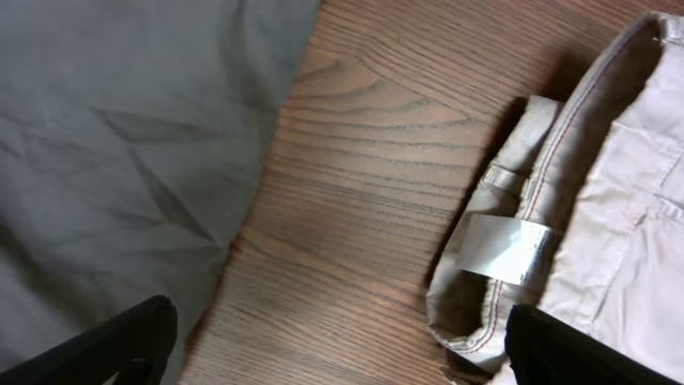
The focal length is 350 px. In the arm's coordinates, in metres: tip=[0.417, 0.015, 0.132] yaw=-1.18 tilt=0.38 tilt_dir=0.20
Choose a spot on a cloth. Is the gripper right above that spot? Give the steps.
Cloth: at (145, 81)
Spot straight below the gripper: (326, 225)
Error right in the image ≈ -0.095 m
Error up in the image ≈ 0.084 m
Image right, in the arm's axes = (cos(yaw), sin(yaw)) = (cos(-1.18), sin(-1.18)) = (0.381, -0.925)
Image up, in the arm's axes = (-sin(yaw), cos(yaw)) = (0.925, 0.381)
Move = error right × image right + error up × image up = -0.095 × (0.381, -0.925) + 0.084 × (0.925, 0.381) = (0.042, 0.120) m
Target = tip + move = (0.417, 0.015) + (0.042, 0.120) = (0.459, 0.135) m
Length of the move = √(0.042² + 0.120²) = 0.127 m
Lined up (within 0.02 m)? 0.127 ≥ 0.02, so no
